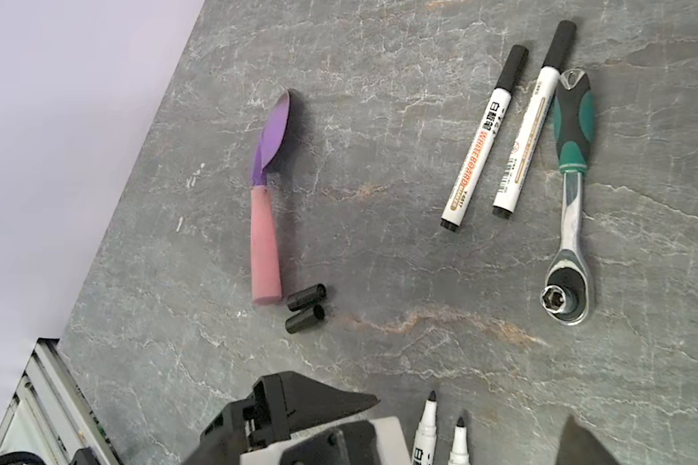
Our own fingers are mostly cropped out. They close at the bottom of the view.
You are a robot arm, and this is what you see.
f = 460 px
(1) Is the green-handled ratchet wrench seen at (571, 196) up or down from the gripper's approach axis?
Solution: down
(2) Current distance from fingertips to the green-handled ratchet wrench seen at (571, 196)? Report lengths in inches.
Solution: 8.9 inches
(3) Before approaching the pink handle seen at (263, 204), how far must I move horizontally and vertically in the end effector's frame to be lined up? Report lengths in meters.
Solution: left: 0.124 meters / down: 0.106 meters
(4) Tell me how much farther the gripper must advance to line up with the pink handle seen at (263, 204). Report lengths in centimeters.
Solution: 31.2 centimeters
